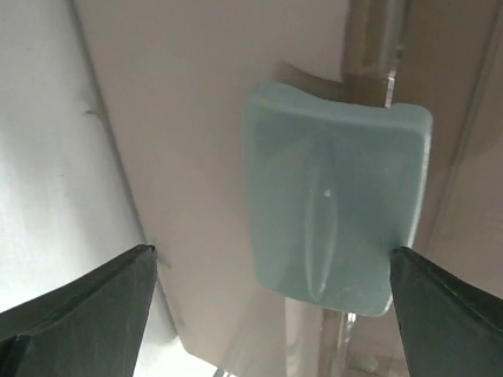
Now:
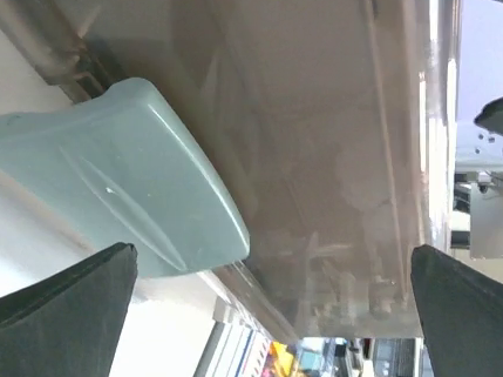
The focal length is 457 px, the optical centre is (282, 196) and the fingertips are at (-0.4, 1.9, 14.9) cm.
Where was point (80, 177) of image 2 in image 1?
[310, 170]
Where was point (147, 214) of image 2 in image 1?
[335, 232]
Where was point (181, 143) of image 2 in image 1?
[421, 182]
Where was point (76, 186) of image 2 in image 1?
[299, 177]
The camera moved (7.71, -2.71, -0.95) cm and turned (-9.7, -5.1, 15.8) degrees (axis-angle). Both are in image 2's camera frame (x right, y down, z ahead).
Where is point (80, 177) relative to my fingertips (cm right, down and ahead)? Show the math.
In image 1: (310, 170)
Lens distortion: small
Without the rotation = (310, 170) rotated by (9.7, 5.1, -15.8) degrees = (333, 79)
Disparity in x = 333 − 80 = 253 px
Pixels from centre = 333 − 282 = 51 px
Depth = (focal length × move right − pixels from centre × move ahead) ÷ disparity = (457 × 7.71 − 51 × (-0.95)) ÷ 253 = (3523.47 − (-48.45)) ÷ 253 = 3571.92 ÷ 253 = 14.1 cm
Right of the camera = (x − centre x) × depth ÷ focal length = (80 − 282) × 14.1 ÷ 457 = -6.2 cm
Down from the camera = (y − centre y) × depth ÷ focal length = (177 − 196) × 14.1 ÷ 457 = -0.6 cm
From the fingertips = (right, down, depth) − fingertips = (-6.2, -0.6, 14.1) − (-0.4, 1.9, 14.9) = (-5.8, -2.5, -0.8) cm
Between the fingers? no
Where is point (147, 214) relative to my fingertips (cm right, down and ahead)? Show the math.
In image 1: (335, 232)
Lens distortion: small
Without the rotation = (335, 232) rotated by (9.7, 5.1, -15.8) degrees = (374, 134)
Disparity in x = 374 − 147 = 227 px
Pixels from centre = 374 − 282 = 92 px
Depth = (focal length × move right − pixels from centre × move ahead) ÷ disparity = (457 × 7.71 − 92 × (-0.95)) ÷ 227 = (3523.47 − (-87.4)) ÷ 227 = 3610.87 ÷ 227 = 15.9 cm
Right of the camera = (x − centre x) × depth ÷ focal length = (147 − 282) × 15.9 ÷ 457 = -4.7 cm
Down from the camera = (y − centre y) × depth ÷ focal length = (214 − 196) × 15.9 ÷ 457 = 0.6 cm
From the fingertips = (right, down, depth) − fingertips = (-4.7, 0.6, 15.9) − (-0.4, 1.9, 14.9) = (-4.3, -1.3, 1.0) cm
Between the fingers? no
